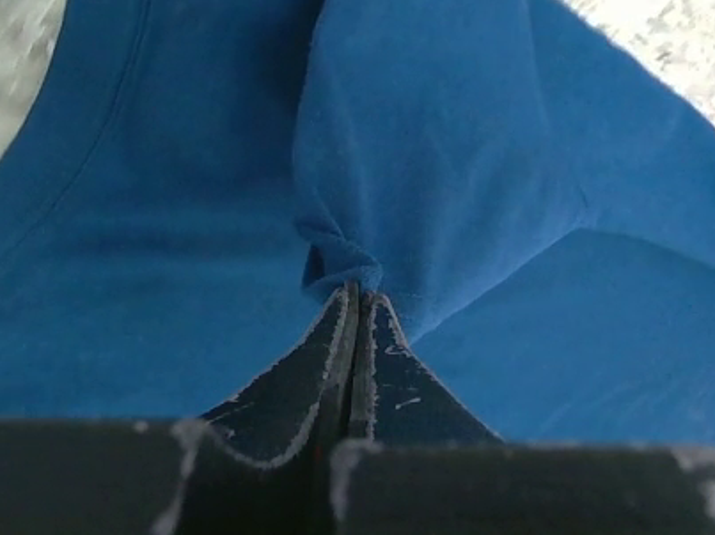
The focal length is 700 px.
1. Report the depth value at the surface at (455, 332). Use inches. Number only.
14.9
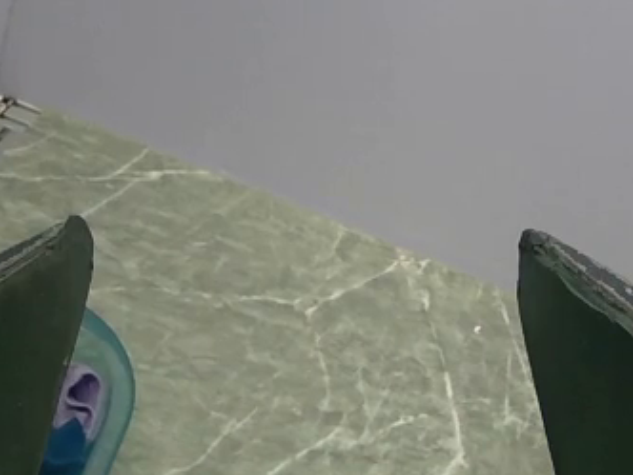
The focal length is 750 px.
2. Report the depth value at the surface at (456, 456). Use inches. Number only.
25.3
